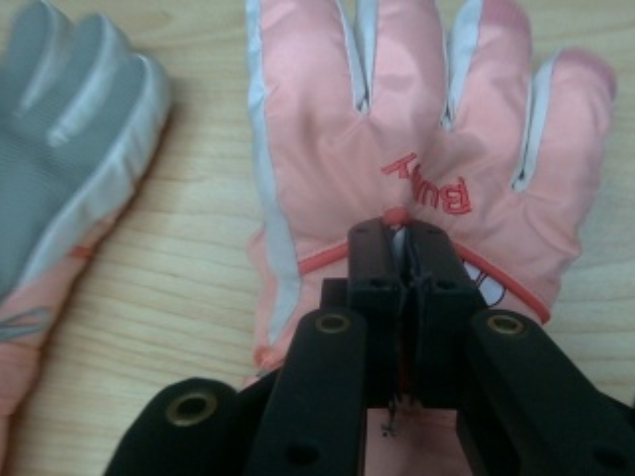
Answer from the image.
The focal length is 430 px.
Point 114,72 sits 19 cm from the camera.
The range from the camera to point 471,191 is 12 cm.
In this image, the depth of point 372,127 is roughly 12 cm.
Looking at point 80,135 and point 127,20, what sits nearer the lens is point 80,135.
